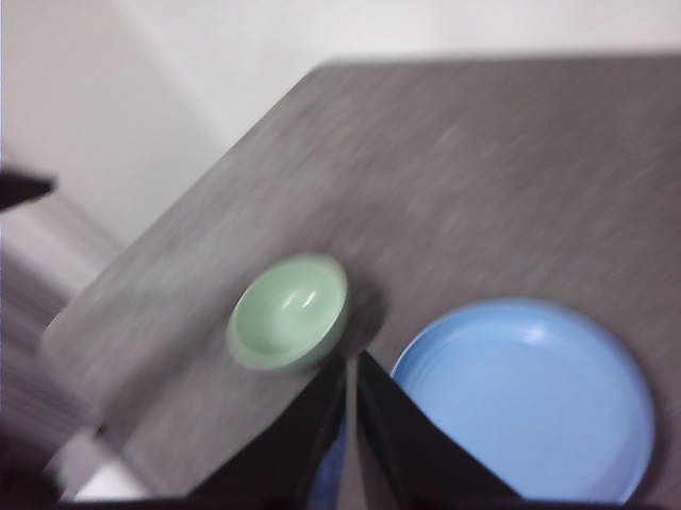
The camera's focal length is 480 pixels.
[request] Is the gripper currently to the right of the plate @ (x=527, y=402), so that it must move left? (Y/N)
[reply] N
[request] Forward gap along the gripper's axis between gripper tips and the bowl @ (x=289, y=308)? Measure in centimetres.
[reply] 40.0 centimetres
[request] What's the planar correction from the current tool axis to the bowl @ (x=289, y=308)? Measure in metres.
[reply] left 0.070 metres / down 0.194 metres
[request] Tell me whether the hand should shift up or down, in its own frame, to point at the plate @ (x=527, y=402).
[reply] down
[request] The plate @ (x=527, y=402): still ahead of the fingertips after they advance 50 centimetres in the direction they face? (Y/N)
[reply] N
